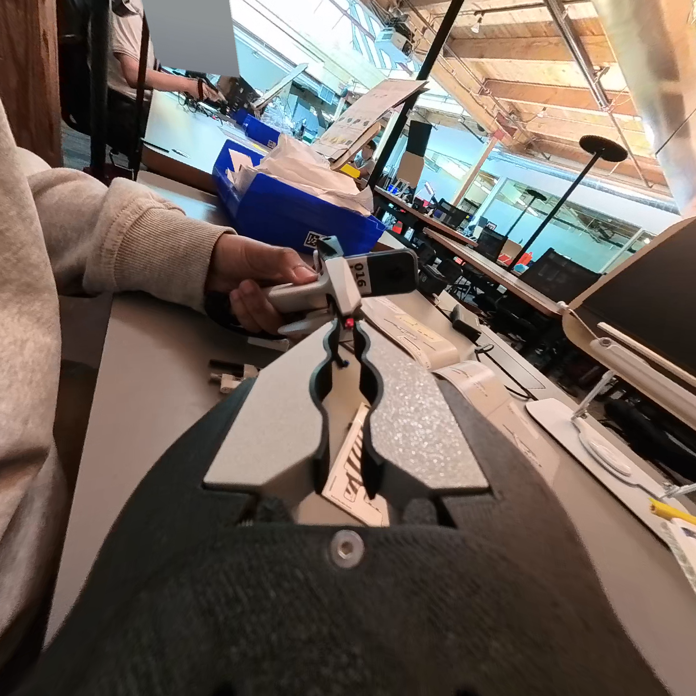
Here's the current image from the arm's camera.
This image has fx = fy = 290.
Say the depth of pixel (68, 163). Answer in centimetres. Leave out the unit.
172.1
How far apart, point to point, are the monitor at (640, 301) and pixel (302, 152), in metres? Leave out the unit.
0.563
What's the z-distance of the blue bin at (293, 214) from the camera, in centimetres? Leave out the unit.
49.4
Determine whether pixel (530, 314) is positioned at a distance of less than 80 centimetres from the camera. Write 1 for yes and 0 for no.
0
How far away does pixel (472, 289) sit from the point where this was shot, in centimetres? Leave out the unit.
363.9
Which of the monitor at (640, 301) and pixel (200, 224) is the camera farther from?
monitor at (640, 301)
